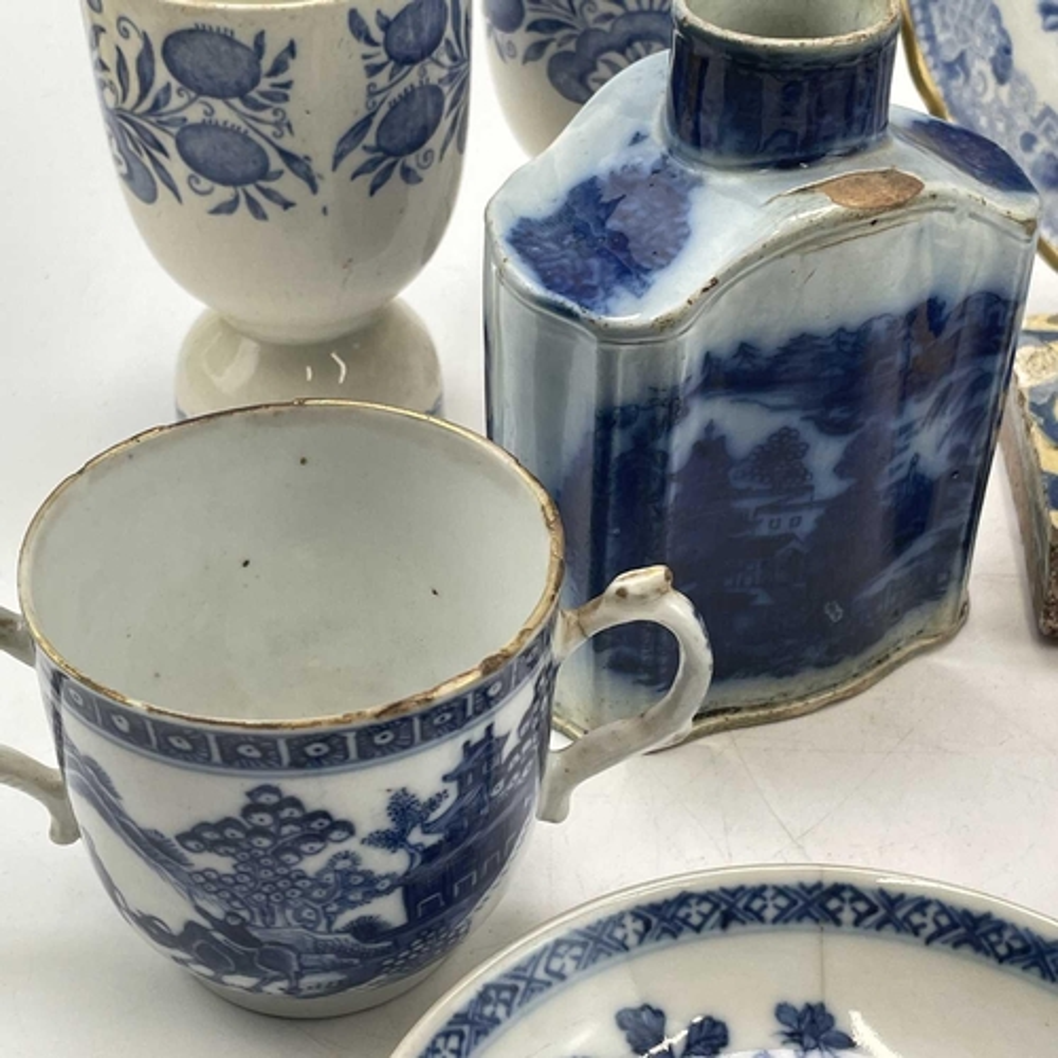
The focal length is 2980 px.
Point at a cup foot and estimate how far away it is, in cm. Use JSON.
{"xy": [309, 367], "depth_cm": 55.8}
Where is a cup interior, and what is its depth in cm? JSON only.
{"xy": [288, 561], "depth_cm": 48.6}
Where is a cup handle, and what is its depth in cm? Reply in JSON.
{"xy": [661, 714], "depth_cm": 43.8}
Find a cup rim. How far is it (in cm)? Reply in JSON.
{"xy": [322, 720], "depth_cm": 39.3}
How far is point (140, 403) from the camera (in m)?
0.593
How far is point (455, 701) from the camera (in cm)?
40.0
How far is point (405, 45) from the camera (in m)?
0.502
